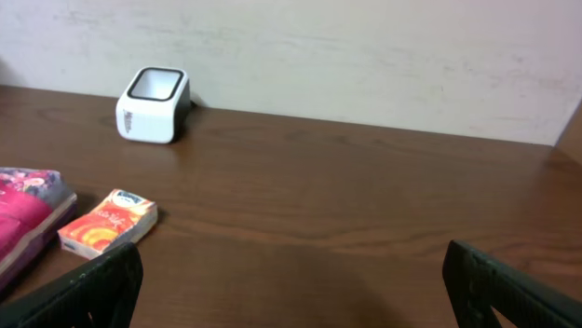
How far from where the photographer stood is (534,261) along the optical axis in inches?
12.95

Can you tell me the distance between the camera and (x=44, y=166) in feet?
1.277

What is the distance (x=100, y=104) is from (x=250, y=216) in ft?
1.369

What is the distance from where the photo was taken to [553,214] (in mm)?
404

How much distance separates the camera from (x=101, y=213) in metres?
0.289

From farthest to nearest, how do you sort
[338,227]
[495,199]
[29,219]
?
[495,199] > [338,227] > [29,219]

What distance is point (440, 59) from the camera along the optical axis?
52.9 cm

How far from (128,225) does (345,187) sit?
0.866 ft

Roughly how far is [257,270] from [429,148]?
1.299ft

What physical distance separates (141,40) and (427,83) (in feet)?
1.717

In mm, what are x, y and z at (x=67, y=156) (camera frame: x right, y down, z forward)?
(-312, -11, 414)

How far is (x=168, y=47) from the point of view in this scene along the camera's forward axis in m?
0.537

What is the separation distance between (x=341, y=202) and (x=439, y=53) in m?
0.341

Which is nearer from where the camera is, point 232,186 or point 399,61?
point 232,186

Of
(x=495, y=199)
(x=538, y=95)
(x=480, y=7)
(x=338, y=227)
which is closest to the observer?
(x=338, y=227)

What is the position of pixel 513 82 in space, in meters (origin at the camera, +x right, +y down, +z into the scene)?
(0.403, -0.148, 0.545)

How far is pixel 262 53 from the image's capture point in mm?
535

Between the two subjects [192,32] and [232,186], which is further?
[192,32]

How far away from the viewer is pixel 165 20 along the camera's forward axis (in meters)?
0.513

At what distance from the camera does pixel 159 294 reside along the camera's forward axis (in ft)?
0.837

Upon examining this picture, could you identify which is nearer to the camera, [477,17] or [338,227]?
[338,227]

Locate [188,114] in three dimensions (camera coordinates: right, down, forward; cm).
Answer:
(-19.3, -9.4, 56.4)

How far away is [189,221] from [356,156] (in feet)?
0.912
